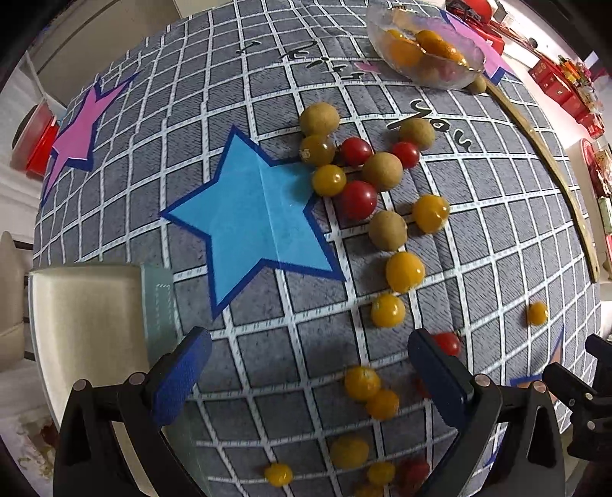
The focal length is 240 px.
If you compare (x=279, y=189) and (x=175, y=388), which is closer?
(x=175, y=388)

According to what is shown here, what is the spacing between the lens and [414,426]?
129 millimetres

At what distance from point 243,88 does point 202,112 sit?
42mm

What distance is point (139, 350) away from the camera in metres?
0.137

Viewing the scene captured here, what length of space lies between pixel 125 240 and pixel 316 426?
20.3 cm

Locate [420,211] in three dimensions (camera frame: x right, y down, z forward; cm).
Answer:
(6.9, -3.0, 13.2)

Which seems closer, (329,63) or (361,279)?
(361,279)

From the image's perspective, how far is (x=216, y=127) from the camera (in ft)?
0.523

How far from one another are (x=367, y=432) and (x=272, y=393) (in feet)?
0.242

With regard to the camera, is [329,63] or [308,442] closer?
[308,442]

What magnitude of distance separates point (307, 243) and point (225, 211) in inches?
2.38

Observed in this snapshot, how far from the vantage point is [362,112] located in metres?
0.158

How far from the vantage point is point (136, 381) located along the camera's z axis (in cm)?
6.0

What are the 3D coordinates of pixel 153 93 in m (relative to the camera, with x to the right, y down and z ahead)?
(-0.172, -0.186, 0.170)

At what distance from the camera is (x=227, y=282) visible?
0.145m

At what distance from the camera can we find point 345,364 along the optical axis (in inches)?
5.39

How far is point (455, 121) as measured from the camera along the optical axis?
15.7 centimetres

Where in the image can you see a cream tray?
(84, 321)
